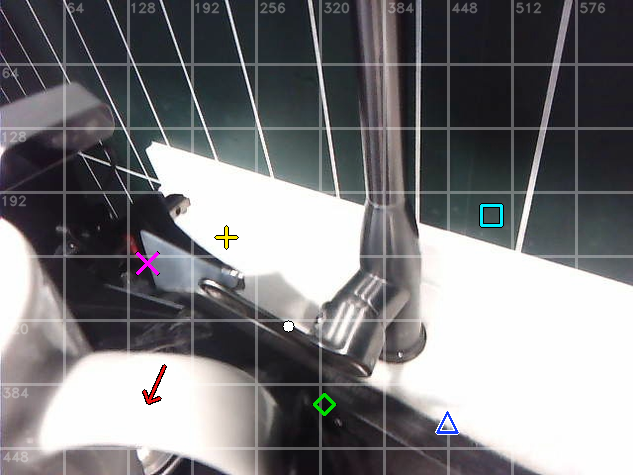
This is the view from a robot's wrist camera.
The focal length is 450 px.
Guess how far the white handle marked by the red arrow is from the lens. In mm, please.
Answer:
From the viewpoint of this photo, the white handle marked by the red arrow is 79 mm away.
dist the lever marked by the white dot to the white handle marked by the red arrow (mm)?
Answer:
A straight line from the lever marked by the white dot to the white handle marked by the red arrow would be 189 mm long.
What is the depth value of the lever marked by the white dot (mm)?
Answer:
The distance between the lens and the lever marked by the white dot is 266 mm.
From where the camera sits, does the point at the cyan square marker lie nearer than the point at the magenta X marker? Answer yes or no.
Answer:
No.
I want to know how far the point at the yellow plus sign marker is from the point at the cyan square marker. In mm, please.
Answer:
As the crow flies, the point at the yellow plus sign marker to the point at the cyan square marker is 267 mm.
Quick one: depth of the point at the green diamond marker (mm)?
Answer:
Along the camera's viewing axis, the point at the green diamond marker is 320 mm out.
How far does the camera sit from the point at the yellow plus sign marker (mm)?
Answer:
Looking through the camera, the point at the yellow plus sign marker is about 474 mm away.
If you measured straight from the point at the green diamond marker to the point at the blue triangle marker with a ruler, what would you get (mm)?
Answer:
The segment joining the point at the green diamond marker and the point at the blue triangle marker has a length of 84 mm.
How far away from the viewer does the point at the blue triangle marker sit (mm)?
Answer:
The z-distance from the camera to the point at the blue triangle marker is 304 mm.
